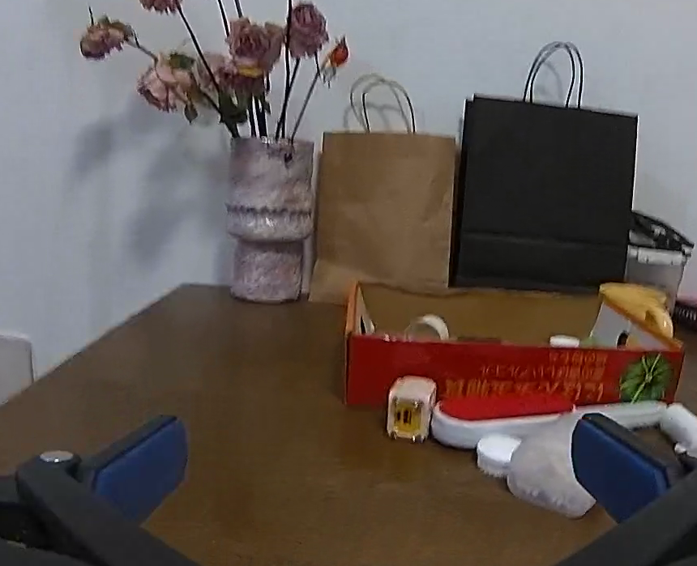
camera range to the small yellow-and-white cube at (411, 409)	48.3 cm
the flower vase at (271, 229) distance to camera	87.4 cm
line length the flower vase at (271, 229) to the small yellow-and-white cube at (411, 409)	46.0 cm
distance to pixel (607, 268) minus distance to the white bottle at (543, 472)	46.0 cm
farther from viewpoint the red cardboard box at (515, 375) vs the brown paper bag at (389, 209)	the brown paper bag
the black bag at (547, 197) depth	84.0 cm
